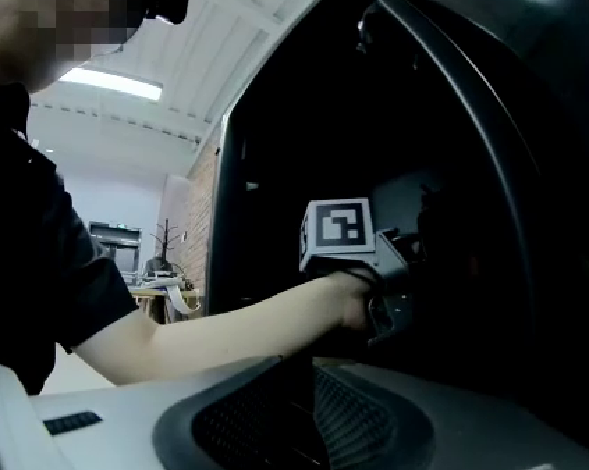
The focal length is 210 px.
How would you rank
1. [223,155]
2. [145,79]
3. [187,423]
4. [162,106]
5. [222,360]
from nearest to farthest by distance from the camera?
1. [187,423]
2. [222,360]
3. [223,155]
4. [145,79]
5. [162,106]

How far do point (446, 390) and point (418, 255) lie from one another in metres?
0.187

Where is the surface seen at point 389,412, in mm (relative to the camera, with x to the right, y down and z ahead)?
(30, 56, 50)

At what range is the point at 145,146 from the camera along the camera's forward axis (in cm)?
247.4

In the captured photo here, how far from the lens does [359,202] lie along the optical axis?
221mm

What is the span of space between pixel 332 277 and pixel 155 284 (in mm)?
1449

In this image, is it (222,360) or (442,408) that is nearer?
(442,408)

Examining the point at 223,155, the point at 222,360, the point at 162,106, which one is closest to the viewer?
the point at 222,360

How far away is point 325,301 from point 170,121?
315.0cm

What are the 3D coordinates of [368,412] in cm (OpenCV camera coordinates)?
(2.7, 6.3, 5.8)

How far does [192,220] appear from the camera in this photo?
213.4 centimetres

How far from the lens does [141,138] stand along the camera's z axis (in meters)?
2.414

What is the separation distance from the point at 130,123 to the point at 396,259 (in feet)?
11.465

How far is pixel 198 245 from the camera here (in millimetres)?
1821

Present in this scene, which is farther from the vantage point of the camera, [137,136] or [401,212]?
[137,136]

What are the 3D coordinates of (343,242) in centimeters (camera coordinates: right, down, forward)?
(4.8, 0.7, 20.6)

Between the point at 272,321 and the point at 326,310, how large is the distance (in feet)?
0.186

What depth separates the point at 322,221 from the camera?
0.723 ft

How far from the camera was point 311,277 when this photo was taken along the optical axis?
0.244m

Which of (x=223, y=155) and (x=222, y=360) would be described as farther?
(x=223, y=155)

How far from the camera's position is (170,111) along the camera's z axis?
228.8 centimetres

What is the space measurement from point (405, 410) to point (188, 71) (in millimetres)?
2760

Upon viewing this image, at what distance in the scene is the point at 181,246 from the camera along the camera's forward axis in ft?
7.970
